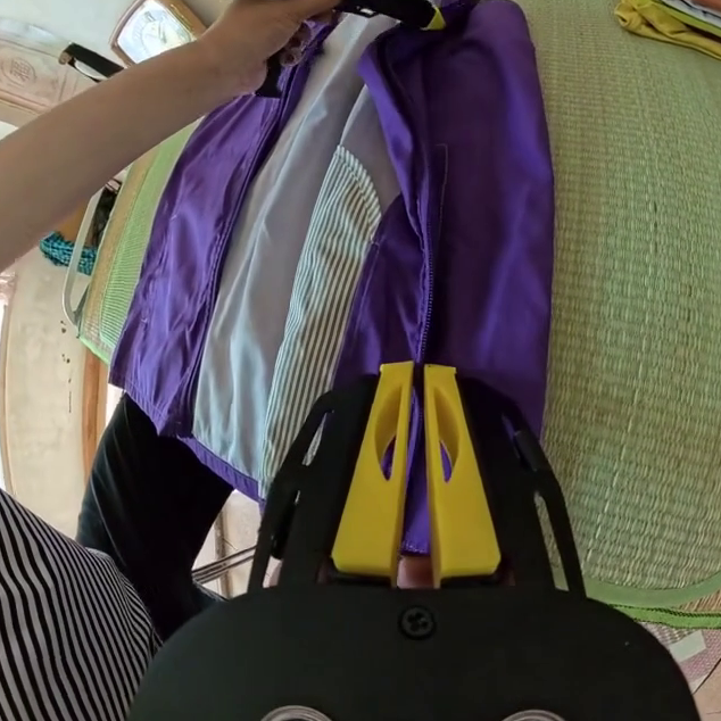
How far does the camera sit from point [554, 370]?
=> Point [554, 370] sits about 15.8 cm away.
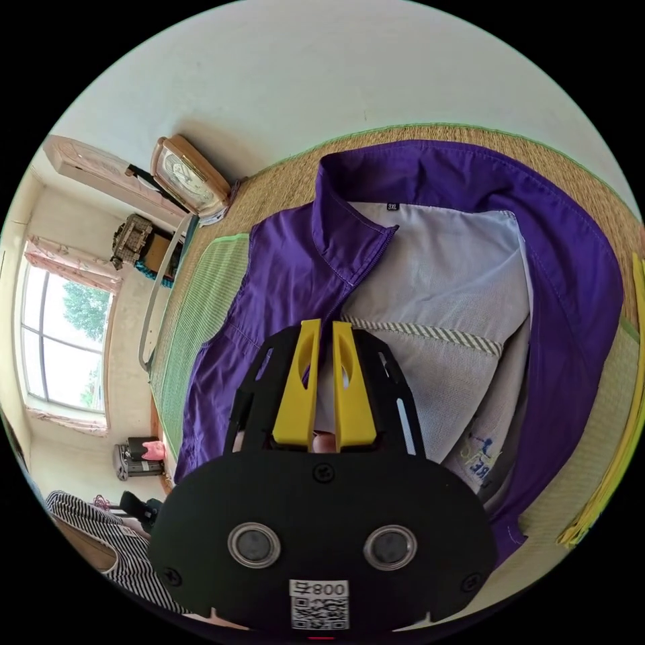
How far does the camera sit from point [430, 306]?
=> Point [430, 306] sits about 12.9 cm away.
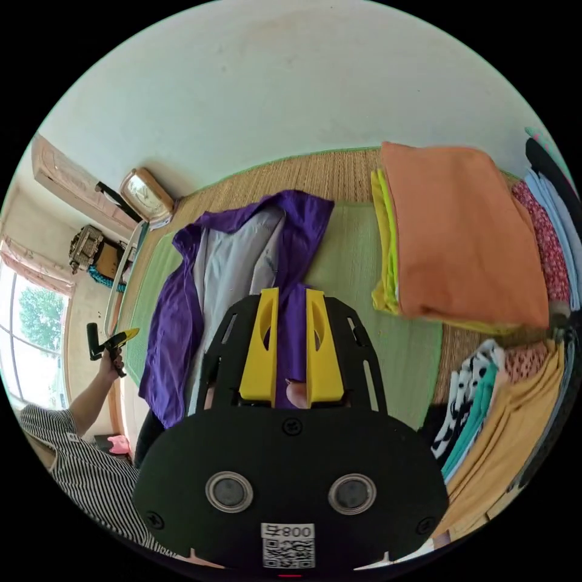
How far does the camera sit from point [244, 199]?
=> Point [244, 199] sits about 51.9 cm away.
